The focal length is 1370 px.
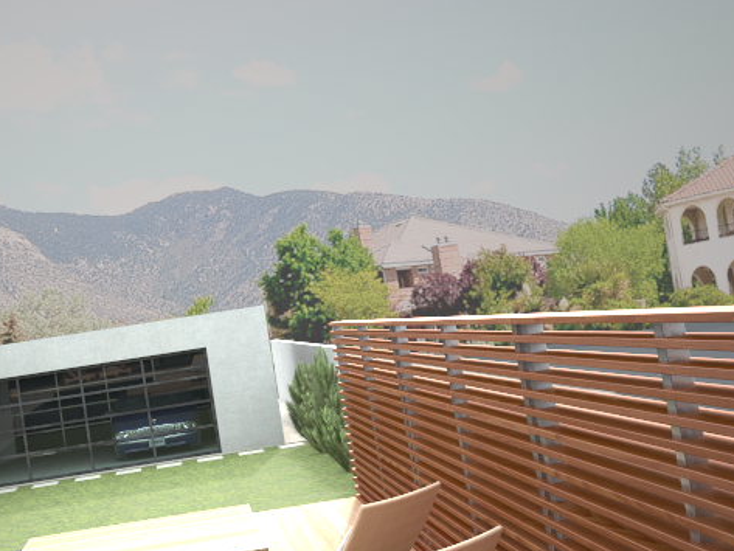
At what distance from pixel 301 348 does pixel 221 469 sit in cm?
776

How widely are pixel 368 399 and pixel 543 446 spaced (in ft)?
18.7

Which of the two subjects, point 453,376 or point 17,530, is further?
point 17,530

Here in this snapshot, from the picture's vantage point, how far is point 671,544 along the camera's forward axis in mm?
4931

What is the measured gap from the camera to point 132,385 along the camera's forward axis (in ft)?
89.2

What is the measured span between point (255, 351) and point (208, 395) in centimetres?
128

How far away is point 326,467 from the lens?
22.2m

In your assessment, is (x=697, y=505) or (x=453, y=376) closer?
(x=697, y=505)

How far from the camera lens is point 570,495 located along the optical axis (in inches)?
240

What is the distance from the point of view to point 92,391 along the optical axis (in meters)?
27.1

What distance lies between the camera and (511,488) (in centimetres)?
715

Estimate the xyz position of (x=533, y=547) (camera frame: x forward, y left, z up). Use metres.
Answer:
(6.90, -0.79, -1.32)

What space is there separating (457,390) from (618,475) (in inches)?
116

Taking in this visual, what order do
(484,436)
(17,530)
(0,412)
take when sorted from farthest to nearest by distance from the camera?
(0,412)
(17,530)
(484,436)

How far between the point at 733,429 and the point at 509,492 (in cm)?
337

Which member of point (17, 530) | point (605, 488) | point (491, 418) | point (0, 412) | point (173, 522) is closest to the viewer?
point (605, 488)

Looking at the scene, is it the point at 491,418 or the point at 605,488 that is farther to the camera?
the point at 491,418

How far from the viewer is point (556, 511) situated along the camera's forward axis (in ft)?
20.9

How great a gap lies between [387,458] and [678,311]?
22.5ft

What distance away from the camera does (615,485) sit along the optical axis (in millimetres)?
5643

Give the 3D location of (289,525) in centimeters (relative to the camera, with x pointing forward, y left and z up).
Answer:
(1258, 72, -226)

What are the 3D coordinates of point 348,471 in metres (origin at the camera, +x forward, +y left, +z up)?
(21.27, 0.31, -2.98)

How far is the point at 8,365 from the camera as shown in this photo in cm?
2670
